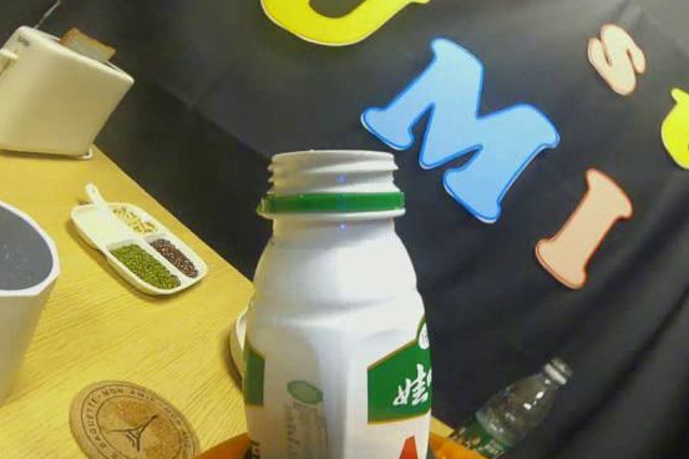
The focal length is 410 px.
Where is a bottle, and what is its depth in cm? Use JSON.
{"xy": [339, 339], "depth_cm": 9.1}
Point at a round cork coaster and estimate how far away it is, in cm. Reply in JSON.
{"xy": [133, 433], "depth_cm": 23.8}
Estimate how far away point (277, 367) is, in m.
0.096
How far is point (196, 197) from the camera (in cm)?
81.0
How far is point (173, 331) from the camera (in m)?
0.412
